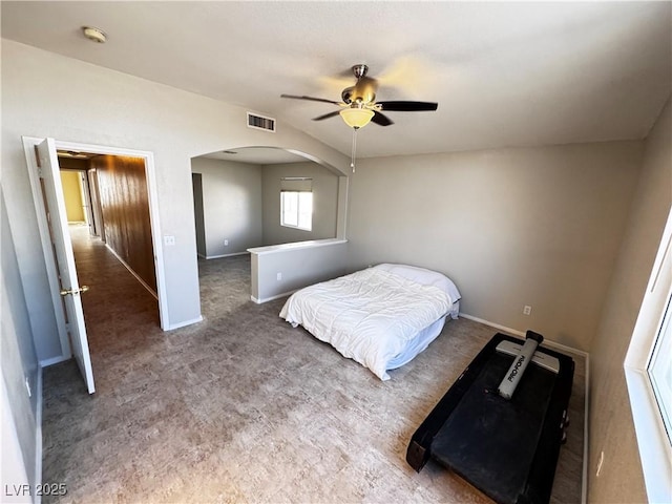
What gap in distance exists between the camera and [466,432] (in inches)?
68.0

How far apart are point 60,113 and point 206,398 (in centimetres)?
264

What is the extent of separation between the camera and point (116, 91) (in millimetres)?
2475

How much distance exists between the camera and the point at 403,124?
10.7 feet

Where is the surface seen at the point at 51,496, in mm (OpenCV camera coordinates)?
(-1543, 1326, 1475)

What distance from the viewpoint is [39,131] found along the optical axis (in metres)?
2.19

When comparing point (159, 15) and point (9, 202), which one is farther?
point (9, 202)

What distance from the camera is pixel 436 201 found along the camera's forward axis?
3.97 meters

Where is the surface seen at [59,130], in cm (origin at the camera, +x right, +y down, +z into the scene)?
(-230, -101, 226)

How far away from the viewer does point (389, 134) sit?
3629 mm

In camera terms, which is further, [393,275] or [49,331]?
[393,275]

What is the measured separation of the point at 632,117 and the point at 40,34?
465 centimetres

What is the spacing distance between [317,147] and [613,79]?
129 inches

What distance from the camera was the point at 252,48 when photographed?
2070mm

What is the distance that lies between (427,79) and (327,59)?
0.87 metres

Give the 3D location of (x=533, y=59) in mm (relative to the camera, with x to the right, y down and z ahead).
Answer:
(1376, -1339, 1887)

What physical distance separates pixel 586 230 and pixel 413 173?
2180 millimetres

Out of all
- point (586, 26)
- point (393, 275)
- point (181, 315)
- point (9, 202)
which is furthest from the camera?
point (393, 275)

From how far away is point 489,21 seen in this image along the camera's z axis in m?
1.61

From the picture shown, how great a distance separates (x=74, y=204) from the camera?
33.3ft

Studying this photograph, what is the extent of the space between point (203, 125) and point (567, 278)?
448 centimetres

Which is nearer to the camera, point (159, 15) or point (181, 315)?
point (159, 15)

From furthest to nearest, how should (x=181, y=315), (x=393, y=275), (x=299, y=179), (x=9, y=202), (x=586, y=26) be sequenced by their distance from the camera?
(x=299, y=179)
(x=393, y=275)
(x=181, y=315)
(x=9, y=202)
(x=586, y=26)
